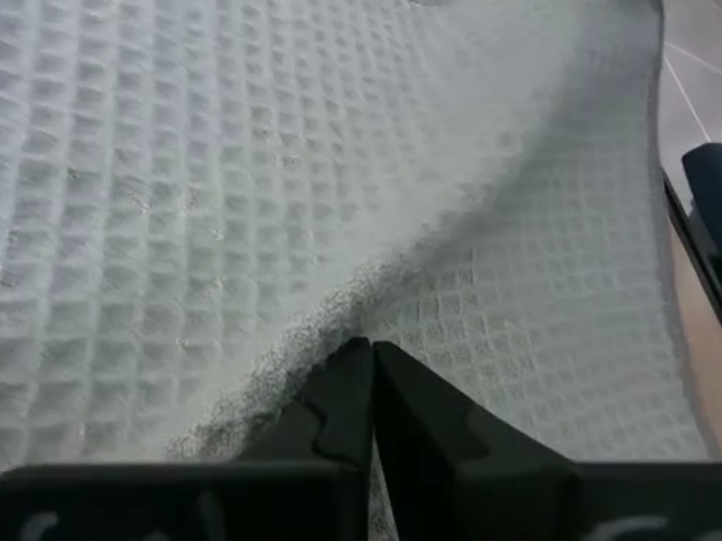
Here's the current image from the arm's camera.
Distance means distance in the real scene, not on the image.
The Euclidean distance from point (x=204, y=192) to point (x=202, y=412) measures 49 mm.
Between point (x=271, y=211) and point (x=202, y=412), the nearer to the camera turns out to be point (x=202, y=412).
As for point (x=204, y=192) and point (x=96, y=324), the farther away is point (x=204, y=192).
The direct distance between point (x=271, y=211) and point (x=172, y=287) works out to 32 mm.
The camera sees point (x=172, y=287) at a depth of 99 mm.
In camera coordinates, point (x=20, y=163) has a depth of 90 mm.
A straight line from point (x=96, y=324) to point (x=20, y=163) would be 35 mm long.
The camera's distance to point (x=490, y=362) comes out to 142 mm.
